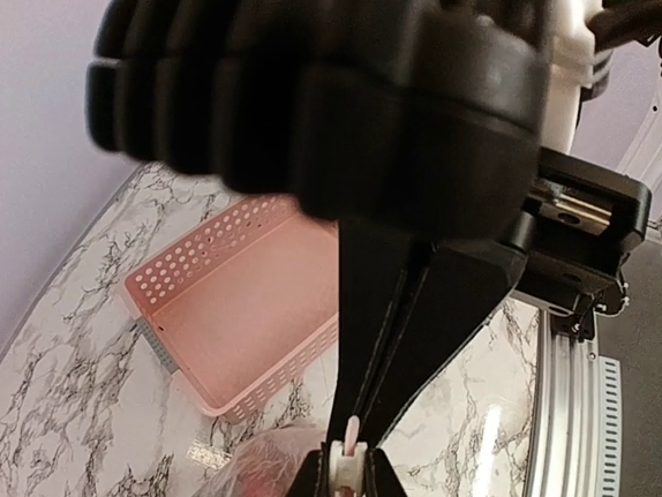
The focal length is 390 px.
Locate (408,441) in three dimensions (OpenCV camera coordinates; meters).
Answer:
(0.083, 0.207, 0.379)

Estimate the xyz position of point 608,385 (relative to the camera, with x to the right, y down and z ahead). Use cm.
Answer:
(36.6, 17.9, 40.2)

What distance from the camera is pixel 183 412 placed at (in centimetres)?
39.6

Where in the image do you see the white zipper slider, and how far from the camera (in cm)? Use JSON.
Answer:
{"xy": [350, 468], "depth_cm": 9.6}

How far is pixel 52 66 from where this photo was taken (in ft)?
1.42

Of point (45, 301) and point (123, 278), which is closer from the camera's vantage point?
point (123, 278)

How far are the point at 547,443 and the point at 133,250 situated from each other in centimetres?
62.2

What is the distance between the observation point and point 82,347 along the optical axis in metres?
0.44

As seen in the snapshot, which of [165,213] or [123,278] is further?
[165,213]

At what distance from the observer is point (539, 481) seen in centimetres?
33.7

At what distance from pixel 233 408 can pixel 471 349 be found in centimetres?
28.8

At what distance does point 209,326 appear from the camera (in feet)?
1.52

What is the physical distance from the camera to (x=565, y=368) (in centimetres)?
42.4

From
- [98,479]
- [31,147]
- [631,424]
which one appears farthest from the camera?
[31,147]

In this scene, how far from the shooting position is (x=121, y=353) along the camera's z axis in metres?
0.44

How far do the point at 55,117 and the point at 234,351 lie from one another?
0.44m

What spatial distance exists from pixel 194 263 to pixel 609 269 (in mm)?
471

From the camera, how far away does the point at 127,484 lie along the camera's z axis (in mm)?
336

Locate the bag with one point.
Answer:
(239, 486)
